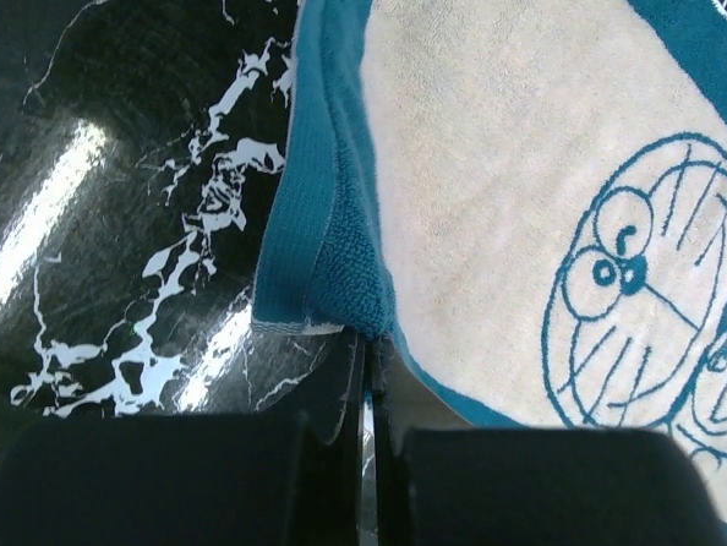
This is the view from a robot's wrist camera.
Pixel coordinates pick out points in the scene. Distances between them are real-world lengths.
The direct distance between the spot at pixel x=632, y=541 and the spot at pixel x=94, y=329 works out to 23.1 centimetres.
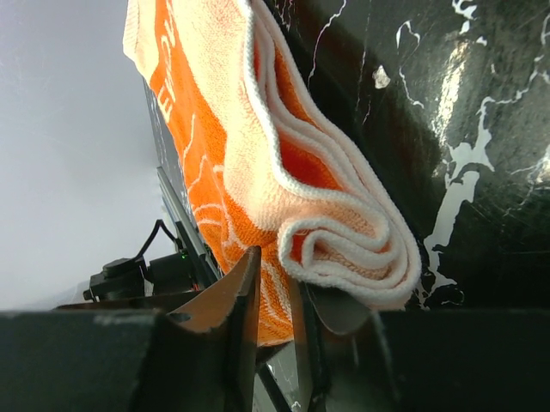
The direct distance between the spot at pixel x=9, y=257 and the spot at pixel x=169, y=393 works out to 87.4 centimetres.
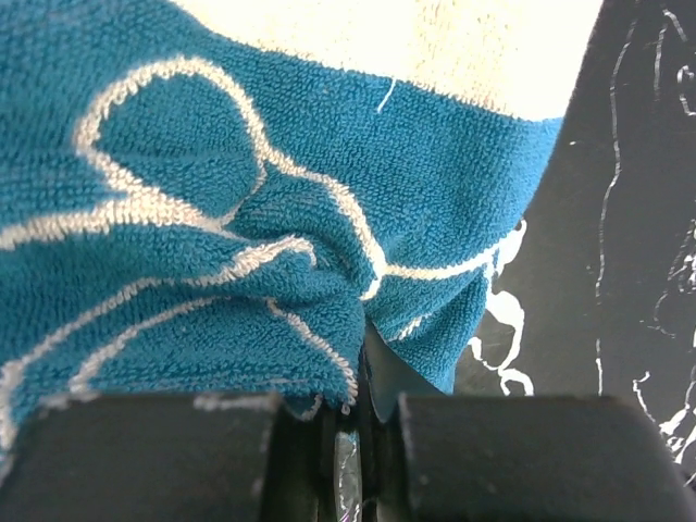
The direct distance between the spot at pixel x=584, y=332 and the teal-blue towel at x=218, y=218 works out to 17.0 centimetres.
